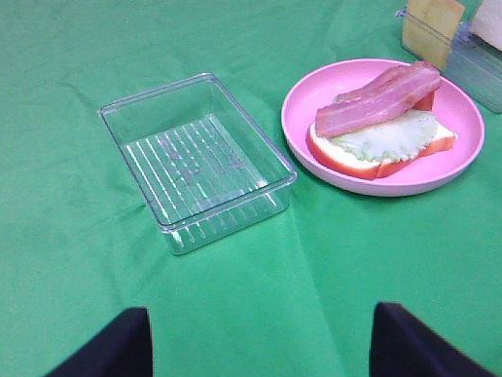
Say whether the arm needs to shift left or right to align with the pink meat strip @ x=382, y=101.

right

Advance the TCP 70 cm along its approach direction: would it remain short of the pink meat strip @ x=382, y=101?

no

